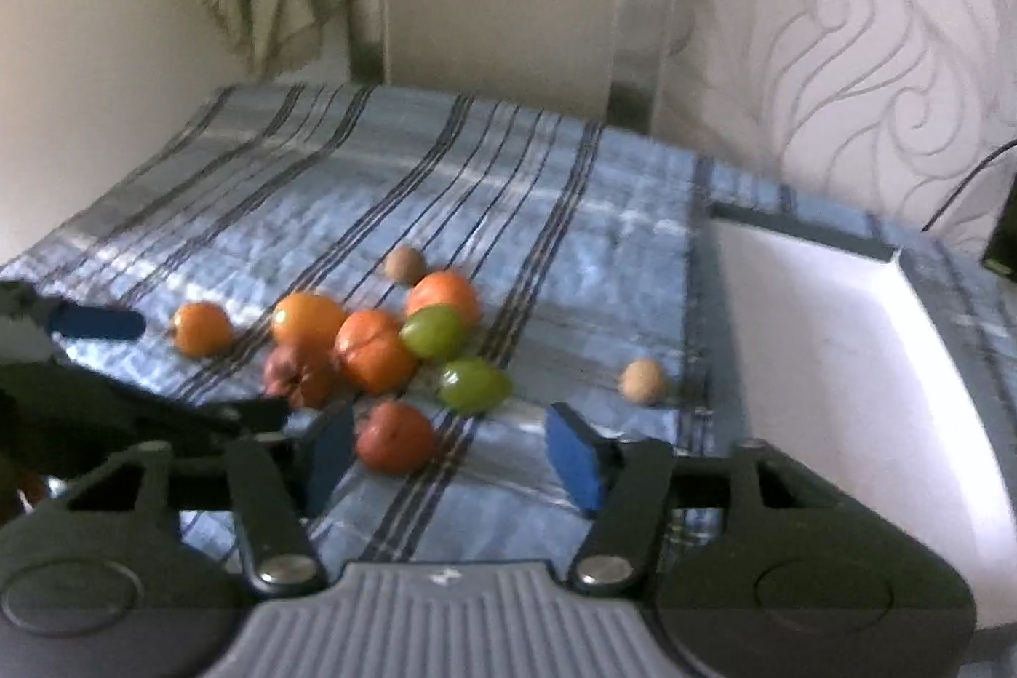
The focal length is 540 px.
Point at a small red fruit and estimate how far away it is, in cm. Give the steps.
Location: (394, 436)
Opposite edges: (394, 476), (397, 400)
Apparent span = sqrt((397 - 394)**2 + (476 - 400)**2) = 76 px
True span ~ 3.1 cm
Distance = focal length * true span / apparent span = 540 * 3.1 / 76 = 22.0 cm
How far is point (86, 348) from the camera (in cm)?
26.4
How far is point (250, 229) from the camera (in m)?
0.379
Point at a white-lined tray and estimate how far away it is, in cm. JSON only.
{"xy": [876, 388], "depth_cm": 24.2}
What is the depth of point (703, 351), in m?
0.279
